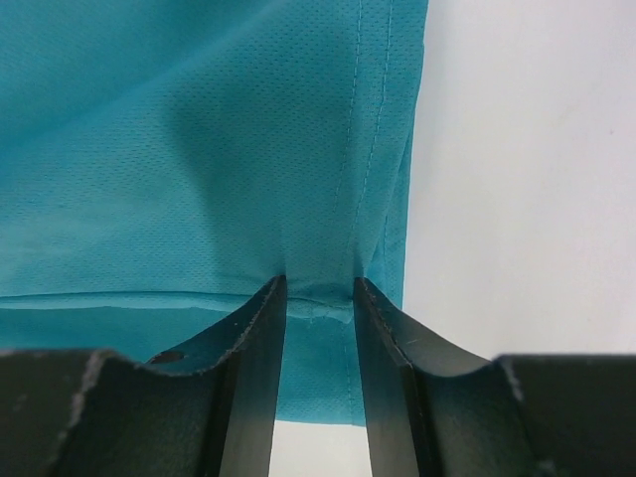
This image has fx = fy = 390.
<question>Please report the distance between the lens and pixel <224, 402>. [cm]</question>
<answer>5.8</answer>
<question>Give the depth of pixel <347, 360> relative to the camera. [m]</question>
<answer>0.162</answer>
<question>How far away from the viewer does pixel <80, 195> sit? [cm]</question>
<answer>12.8</answer>
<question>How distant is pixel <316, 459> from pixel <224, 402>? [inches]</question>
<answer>7.5</answer>
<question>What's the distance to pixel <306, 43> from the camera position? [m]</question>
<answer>0.113</answer>
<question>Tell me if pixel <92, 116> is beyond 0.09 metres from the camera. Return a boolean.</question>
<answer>true</answer>
